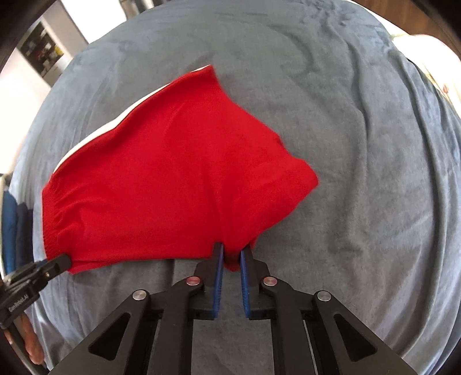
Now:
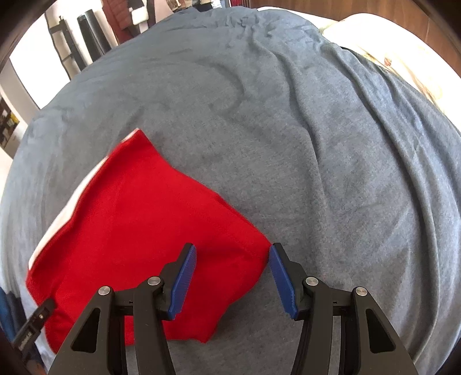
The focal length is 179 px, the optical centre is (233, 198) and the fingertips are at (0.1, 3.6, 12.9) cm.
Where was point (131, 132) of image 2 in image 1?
[202, 66]
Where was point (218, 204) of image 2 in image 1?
[277, 145]
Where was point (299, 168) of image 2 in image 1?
[350, 139]
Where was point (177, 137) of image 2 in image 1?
[246, 82]
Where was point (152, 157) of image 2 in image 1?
[220, 92]
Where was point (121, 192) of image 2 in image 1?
[179, 114]
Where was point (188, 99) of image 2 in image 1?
[260, 55]
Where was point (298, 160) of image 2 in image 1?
[350, 133]
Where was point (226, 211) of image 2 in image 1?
[283, 152]
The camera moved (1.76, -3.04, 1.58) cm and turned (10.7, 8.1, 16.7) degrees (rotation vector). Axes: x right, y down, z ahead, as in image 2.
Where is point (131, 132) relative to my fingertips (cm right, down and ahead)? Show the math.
In image 1: (202, 66)
Lens distortion: too large to triangulate
Estimated depth: about 20.8 cm
Right of the camera: about -14.2 cm
Down from the camera: about -9.3 cm
From the fingertips = (right, down, depth) - fingertips = (-14.2, -9.3, 20.8) - (0.1, 3.6, 12.9) = (-14.3, -12.9, 7.9) cm
Between the fingers? no
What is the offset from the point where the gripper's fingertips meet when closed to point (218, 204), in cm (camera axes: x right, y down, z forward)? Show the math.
In image 1: (277, 145)
Lens distortion: too large to triangulate
Estimated depth: about 14.0 cm
Right of the camera = (x - centre x) * depth / focal length = (218 - 233) * 14.0 / 179 = -1.2 cm
Down from the camera = (y - centre y) * depth / focal length = (204 - 198) * 14.0 / 179 = 0.5 cm
From the fingertips = (right, down, depth) - fingertips = (-1.2, 0.5, 14.0) - (0.1, 3.6, 12.9) = (-1.3, -3.1, 1.1) cm
Between the fingers? no
